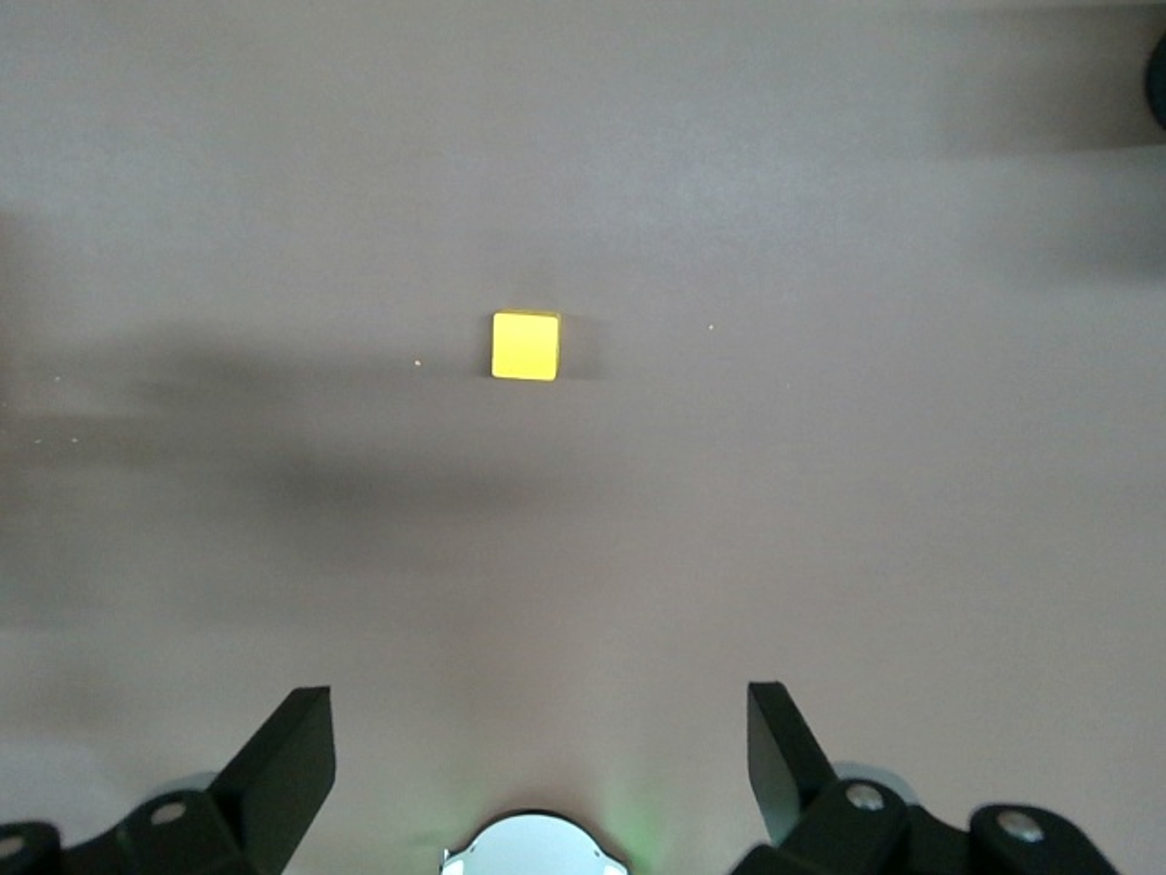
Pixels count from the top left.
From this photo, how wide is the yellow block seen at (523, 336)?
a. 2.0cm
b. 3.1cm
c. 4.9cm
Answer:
c
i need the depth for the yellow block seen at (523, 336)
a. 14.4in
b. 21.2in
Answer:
b
